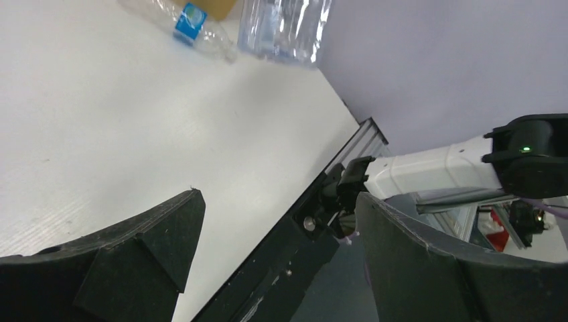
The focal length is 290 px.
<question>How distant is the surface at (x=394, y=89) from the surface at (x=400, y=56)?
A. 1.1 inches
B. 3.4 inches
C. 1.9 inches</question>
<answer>B</answer>
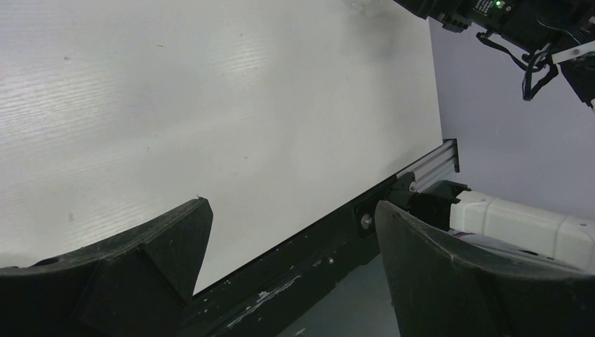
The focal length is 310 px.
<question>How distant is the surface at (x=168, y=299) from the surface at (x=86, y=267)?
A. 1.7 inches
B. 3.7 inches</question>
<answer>A</answer>
